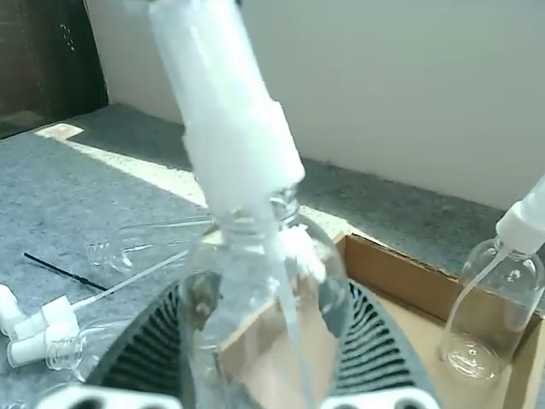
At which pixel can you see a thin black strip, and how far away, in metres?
[58, 270], 0.343 metres

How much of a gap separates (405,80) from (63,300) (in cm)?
38.0

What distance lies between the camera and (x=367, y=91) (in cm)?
44.1

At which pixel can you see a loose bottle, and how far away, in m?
[145,244], 0.376 m

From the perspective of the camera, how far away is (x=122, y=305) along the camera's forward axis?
1.018ft

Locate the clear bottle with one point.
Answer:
(257, 290)

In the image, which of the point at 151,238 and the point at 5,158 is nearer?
the point at 151,238

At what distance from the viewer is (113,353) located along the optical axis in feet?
0.277

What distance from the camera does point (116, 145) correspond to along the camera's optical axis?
0.568 m

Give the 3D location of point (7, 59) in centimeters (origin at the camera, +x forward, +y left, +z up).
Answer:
(57.2, 38.8, 21.2)

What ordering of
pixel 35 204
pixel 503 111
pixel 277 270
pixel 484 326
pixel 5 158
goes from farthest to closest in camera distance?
pixel 5 158 → pixel 35 204 → pixel 503 111 → pixel 484 326 → pixel 277 270

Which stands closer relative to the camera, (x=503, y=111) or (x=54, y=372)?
(x=54, y=372)

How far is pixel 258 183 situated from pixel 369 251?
0.764ft

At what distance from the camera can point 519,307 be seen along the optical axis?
0.708 ft

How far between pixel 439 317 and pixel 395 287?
0.037m

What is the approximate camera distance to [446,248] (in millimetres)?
363

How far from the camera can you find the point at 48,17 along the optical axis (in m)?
0.588

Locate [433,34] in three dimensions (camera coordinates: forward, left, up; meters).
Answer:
(0.375, -0.158, 0.166)

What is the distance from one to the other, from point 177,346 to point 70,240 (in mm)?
336

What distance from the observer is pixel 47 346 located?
0.857 ft
